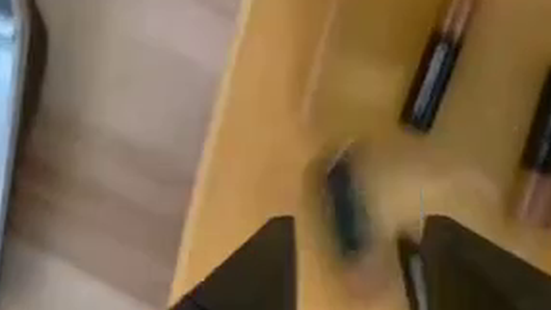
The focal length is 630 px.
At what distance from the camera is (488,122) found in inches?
7.21

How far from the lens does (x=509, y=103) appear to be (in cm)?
18.1

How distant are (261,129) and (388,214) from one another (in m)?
0.052

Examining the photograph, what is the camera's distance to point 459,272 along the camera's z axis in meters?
0.084

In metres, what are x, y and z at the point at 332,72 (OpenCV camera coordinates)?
(0.018, -0.025, 0.190)

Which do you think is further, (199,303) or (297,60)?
(297,60)

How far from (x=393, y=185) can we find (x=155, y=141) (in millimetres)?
79

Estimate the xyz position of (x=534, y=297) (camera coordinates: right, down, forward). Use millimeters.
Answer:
(31, 17, 73)

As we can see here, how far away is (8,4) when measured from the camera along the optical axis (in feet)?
0.583

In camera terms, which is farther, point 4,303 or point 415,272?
point 4,303

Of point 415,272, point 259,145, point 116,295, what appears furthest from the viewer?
point 116,295

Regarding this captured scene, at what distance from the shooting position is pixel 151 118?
0.207m

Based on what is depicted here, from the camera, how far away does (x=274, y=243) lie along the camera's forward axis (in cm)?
9.2

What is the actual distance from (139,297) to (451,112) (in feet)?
0.402

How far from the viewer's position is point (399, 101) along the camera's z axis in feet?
0.615

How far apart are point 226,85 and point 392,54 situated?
0.069m

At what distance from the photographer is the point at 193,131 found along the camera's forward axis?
0.205 metres

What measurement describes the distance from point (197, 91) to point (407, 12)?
0.070 metres

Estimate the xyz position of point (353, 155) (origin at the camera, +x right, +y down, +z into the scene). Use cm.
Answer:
(2.5, 0.0, 19.4)

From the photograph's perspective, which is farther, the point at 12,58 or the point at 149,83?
the point at 149,83

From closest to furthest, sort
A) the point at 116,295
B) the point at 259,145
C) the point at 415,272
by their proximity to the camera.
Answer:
the point at 259,145 < the point at 415,272 < the point at 116,295

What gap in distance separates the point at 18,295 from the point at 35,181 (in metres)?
0.044

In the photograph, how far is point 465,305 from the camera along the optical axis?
0.083 metres
